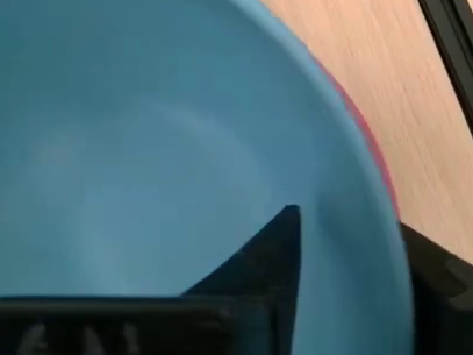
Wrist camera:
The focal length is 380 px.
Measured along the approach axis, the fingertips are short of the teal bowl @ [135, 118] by 4.8 cm.
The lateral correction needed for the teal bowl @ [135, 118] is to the left.
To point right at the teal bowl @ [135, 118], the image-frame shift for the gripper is up.
